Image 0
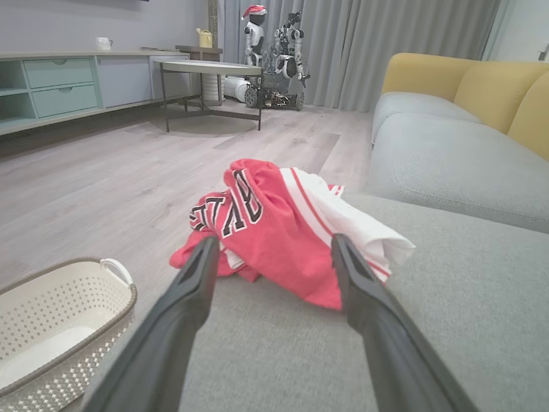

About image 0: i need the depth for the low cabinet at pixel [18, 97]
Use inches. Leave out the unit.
58.9
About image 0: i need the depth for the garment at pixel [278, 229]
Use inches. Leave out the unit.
10.4
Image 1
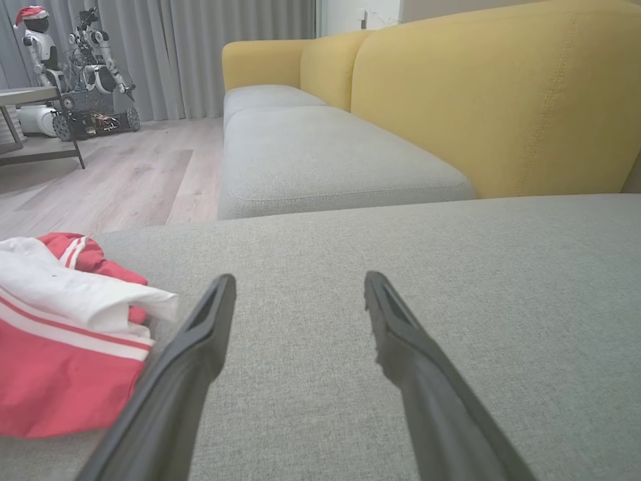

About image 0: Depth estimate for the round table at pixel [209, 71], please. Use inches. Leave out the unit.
75.4
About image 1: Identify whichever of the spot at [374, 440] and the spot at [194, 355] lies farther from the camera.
spot at [374, 440]
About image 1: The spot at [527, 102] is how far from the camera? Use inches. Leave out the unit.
26.1
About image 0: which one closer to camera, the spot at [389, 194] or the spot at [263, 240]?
spot at [263, 240]
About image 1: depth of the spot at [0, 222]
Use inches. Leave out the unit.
50.0
